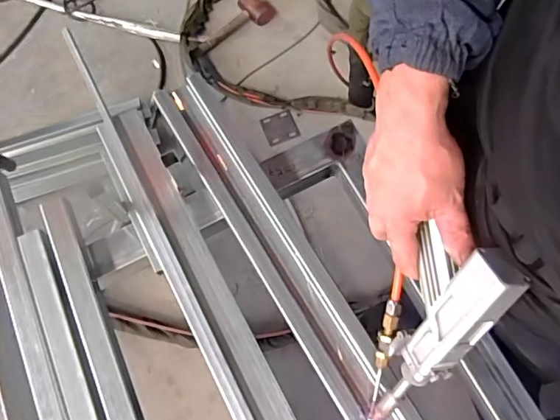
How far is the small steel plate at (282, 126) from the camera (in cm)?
153.6
